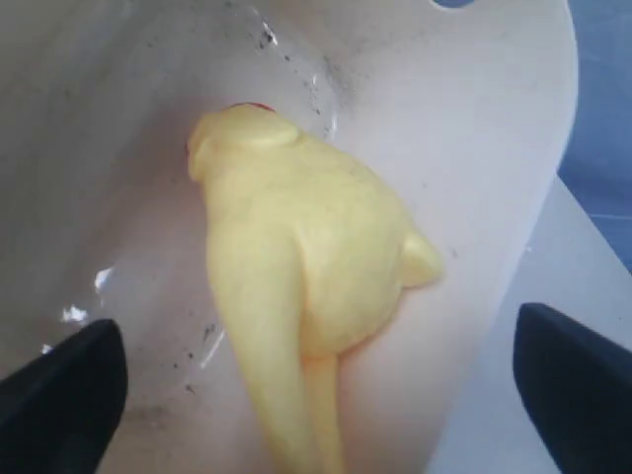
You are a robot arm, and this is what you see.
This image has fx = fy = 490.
distance left right from fingers to the small chicken at 307,248? Tell me briefly. Approximately 0.4 centimeters to the left.
Range to the small chicken at 307,248? Tell me briefly. About 17.9 centimeters from the camera.
